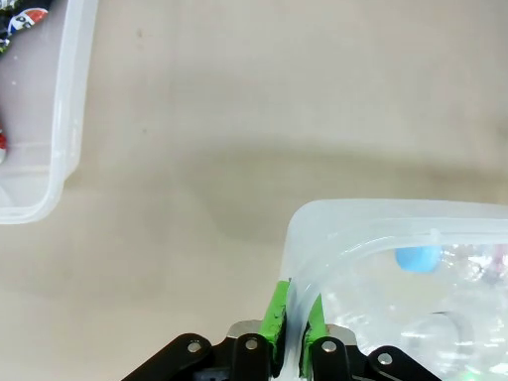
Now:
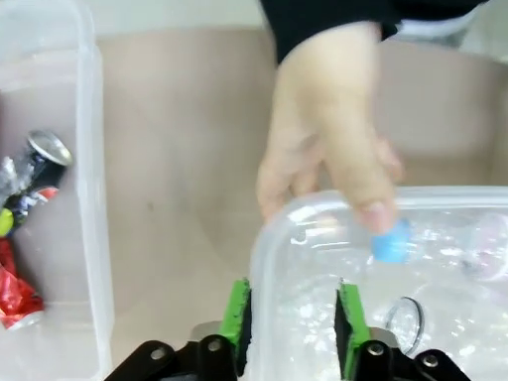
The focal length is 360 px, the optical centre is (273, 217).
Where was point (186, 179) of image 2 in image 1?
[179, 9]
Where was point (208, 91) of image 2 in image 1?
out of view
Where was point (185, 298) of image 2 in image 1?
[160, 139]
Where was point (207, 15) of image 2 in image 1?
out of view
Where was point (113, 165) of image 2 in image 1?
out of view
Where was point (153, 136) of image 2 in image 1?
out of view
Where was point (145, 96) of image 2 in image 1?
out of view
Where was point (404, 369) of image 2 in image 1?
on the gripper
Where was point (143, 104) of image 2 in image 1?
out of view
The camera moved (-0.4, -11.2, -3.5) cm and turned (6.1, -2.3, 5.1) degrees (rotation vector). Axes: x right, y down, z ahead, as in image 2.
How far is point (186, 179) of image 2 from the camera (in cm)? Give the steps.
In image 1: (179, 9)
Lens distortion: too large to triangulate
Depth: about 33.7 cm
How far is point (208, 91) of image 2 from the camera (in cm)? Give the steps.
In image 1: out of view, so can't triangulate
Depth: about 32.5 cm
